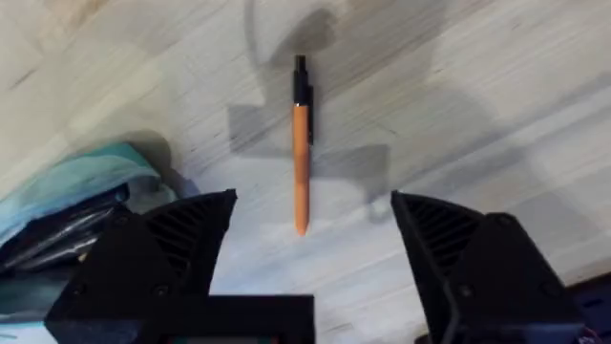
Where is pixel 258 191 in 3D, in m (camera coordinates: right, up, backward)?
(-0.043, -0.021, -0.291)

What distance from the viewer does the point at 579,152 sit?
9.91 inches

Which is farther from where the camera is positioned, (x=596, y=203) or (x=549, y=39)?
(x=596, y=203)

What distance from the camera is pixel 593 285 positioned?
289 mm

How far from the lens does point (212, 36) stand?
0.797 feet

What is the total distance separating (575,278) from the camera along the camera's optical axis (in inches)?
11.69

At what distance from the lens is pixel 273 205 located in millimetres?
295

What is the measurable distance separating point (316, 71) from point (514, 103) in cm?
13.9

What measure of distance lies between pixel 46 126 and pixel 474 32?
0.330 meters

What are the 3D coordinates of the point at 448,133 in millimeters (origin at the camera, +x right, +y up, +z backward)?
(101, 24, -255)

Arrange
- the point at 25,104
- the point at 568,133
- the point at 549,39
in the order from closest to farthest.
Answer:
the point at 549,39
the point at 568,133
the point at 25,104

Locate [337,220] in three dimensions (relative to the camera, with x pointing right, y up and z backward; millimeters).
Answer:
(23, -45, -295)

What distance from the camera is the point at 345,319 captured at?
34.3 cm

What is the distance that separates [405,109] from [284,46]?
0.096m

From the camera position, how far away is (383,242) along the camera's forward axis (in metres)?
0.300

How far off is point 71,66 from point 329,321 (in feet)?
1.030

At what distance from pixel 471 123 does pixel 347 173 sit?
0.096 m

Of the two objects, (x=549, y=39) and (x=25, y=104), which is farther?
(x=25, y=104)

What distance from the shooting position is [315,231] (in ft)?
0.992

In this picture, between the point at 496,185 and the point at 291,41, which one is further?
the point at 496,185

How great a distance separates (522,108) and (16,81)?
377 mm

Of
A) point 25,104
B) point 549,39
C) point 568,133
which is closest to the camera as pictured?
point 549,39

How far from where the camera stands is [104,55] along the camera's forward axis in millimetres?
255
